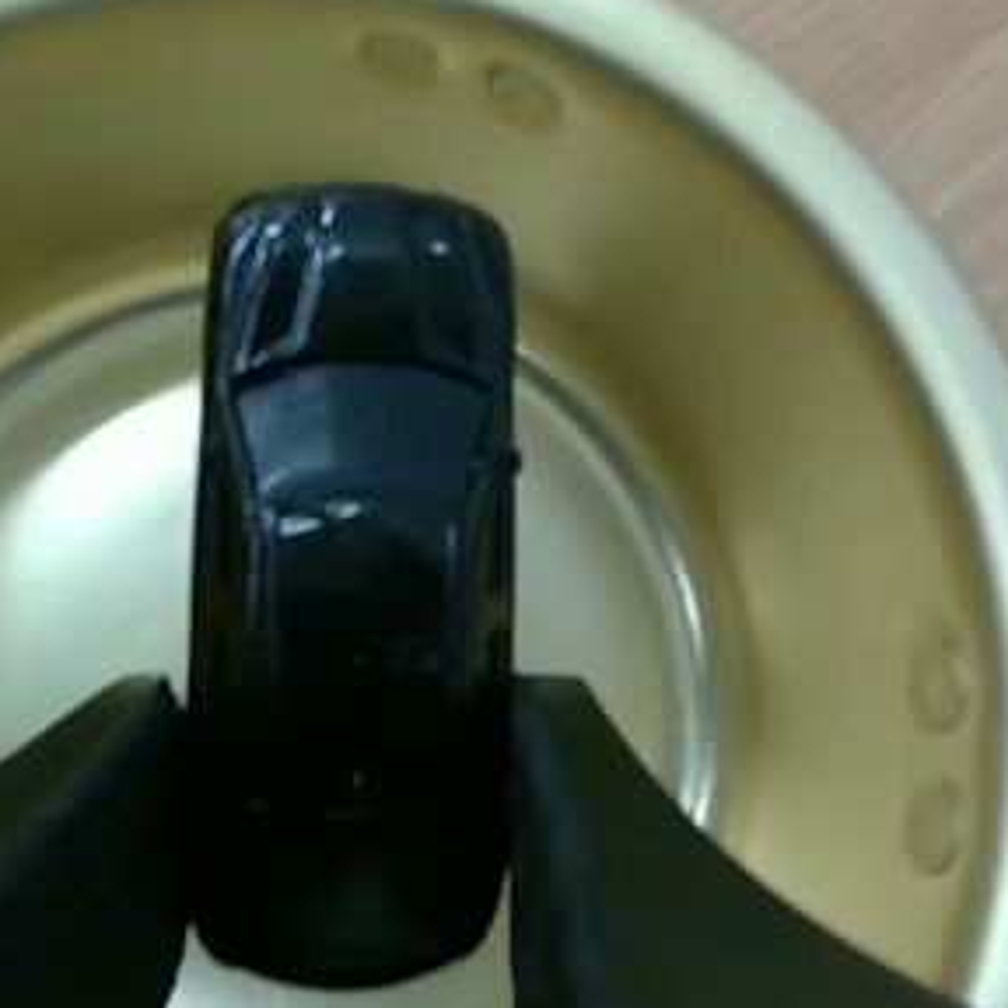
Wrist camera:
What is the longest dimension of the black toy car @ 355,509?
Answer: 67 millimetres.
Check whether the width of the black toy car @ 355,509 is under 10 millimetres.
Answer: No.
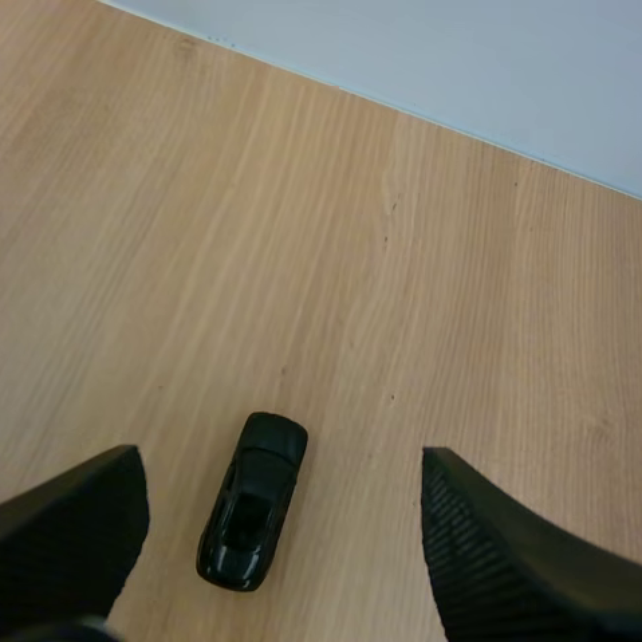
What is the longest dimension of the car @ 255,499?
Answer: 66 millimetres.
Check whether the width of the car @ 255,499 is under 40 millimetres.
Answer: Yes.
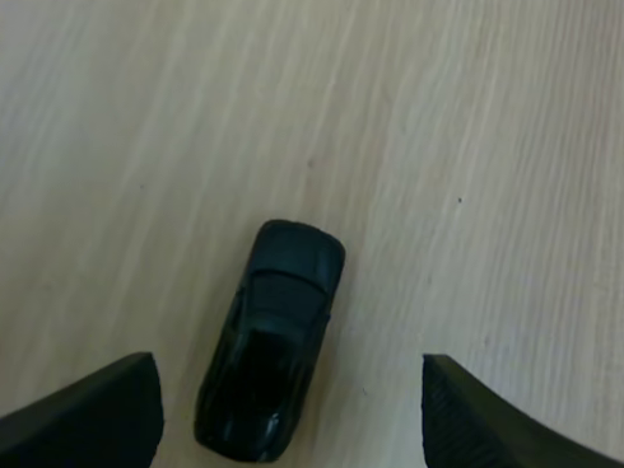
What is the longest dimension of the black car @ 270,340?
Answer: 66 millimetres.
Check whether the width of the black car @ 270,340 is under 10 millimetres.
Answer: No.
